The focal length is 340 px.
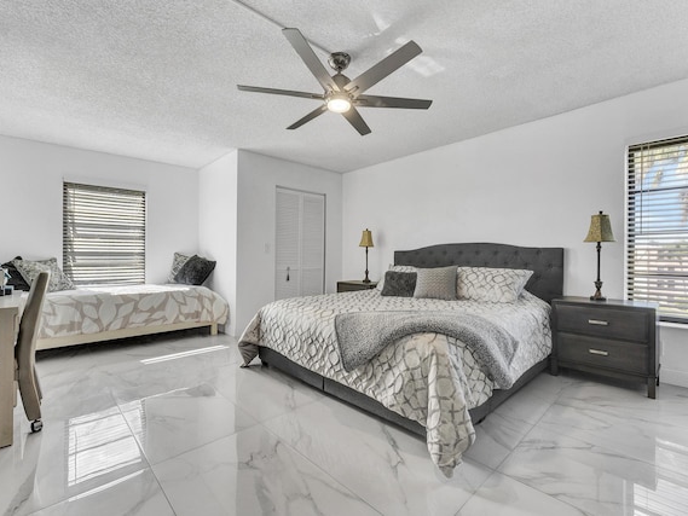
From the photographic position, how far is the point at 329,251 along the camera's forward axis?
550 cm

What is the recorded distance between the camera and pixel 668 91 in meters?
2.73

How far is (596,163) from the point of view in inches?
122

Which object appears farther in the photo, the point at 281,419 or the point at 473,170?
the point at 473,170

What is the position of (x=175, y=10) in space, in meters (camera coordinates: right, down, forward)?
(-0.96, -1.43, 1.95)

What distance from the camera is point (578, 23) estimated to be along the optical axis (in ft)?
6.62

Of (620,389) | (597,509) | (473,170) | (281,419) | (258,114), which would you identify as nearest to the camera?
(597,509)

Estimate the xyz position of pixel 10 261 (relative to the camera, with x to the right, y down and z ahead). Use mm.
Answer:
(-3863, 44, 3956)

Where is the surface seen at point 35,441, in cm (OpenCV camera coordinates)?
(-176, 105, 195)

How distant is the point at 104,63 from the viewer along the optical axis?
249cm

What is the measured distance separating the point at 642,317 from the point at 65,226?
6.29 m

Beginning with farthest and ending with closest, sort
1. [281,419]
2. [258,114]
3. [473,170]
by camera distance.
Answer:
[473,170]
[258,114]
[281,419]

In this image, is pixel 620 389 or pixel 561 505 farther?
pixel 620 389

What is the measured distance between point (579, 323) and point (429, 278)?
1320 millimetres

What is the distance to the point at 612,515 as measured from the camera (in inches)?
54.2

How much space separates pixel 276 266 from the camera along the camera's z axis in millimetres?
4869

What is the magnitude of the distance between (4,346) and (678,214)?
15.6 ft

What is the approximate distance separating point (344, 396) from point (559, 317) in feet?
6.60

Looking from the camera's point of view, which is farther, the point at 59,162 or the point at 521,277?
the point at 59,162

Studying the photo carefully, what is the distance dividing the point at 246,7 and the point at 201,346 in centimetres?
347

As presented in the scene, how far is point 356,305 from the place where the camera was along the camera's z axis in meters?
3.02

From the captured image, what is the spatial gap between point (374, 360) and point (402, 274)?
1.80 metres

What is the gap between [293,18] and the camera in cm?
201
